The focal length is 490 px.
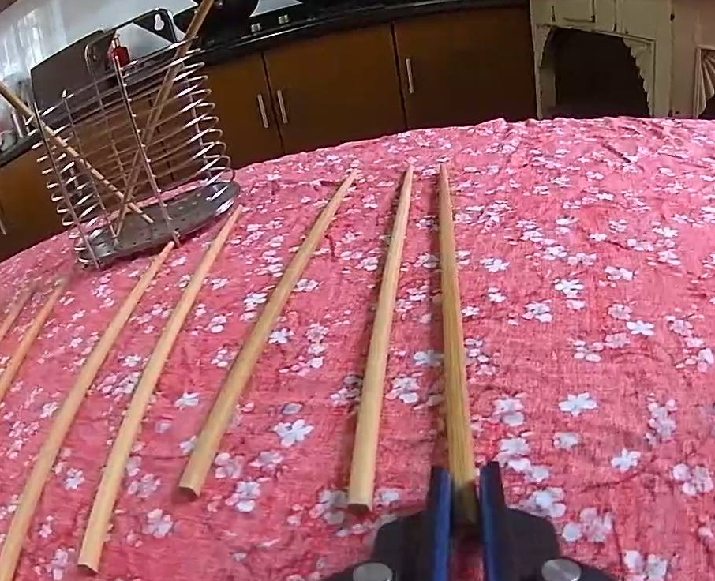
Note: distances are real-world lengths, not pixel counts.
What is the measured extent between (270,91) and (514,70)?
0.72 metres

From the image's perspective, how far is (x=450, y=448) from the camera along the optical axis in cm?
13.2

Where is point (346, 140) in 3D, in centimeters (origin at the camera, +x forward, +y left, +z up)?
(144.8, 4.9, 46.1)

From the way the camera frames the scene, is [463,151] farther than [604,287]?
Yes

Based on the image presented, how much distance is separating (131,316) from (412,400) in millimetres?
180

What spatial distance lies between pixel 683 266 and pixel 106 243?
1.234 feet

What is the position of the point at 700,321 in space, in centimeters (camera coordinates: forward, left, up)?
(15.3, -13.0, -0.8)

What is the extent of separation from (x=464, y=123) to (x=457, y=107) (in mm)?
57

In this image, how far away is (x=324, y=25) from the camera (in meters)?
1.25

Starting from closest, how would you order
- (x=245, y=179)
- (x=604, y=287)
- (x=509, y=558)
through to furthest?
(x=509, y=558)
(x=604, y=287)
(x=245, y=179)

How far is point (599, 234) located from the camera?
22.2 cm

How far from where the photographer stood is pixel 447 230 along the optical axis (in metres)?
0.24

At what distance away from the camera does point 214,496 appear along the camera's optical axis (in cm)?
13.9

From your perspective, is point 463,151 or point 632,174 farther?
point 463,151

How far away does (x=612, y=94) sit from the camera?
4.161ft

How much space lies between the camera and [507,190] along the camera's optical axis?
287mm

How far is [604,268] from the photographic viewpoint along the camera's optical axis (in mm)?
195
